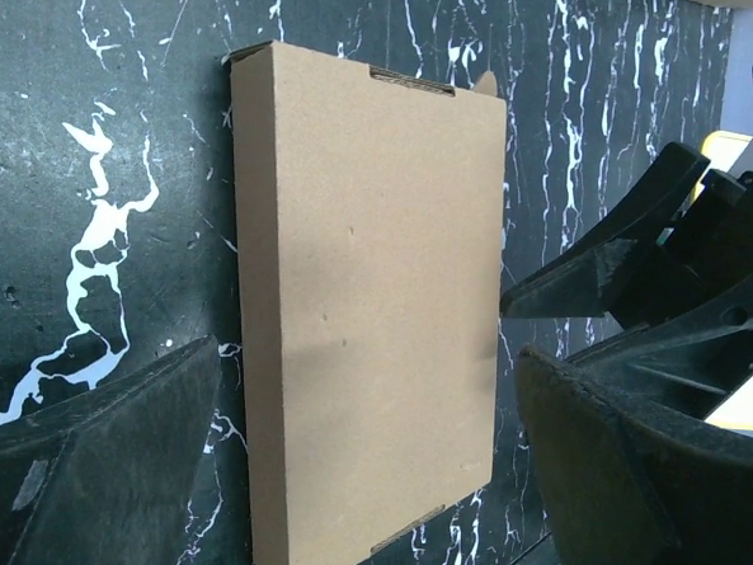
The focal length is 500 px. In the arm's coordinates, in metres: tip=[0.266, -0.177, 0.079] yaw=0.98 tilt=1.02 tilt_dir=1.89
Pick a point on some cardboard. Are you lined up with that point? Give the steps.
Cardboard: at (370, 168)
Going straight down, the gripper lands at: (297, 336)
Gap right in the picture: about 0.033 m
Gap up in the picture: about 0.059 m
Picture right, in the arm's axes = (cos(yaw), sin(yaw)) = (cos(0.98), sin(0.98)) = (0.557, 0.830)
Picture up, in the arm's axes = (-sin(yaw), cos(yaw)) = (-0.830, 0.557)
Move = gap right * picture right + gap up * picture up = 0.033 * (0.557, 0.830) + 0.059 * (-0.830, 0.557) = (-0.031, 0.060) m
Goal = tip + move = (0.266, -0.177) + (-0.031, 0.060) = (0.235, -0.117) m
Distance to move = sqrt((-0.031)^2 + 0.060^2) = 0.068 m
Lined up (within 0.02 m)? 0.068 >= 0.02, so no
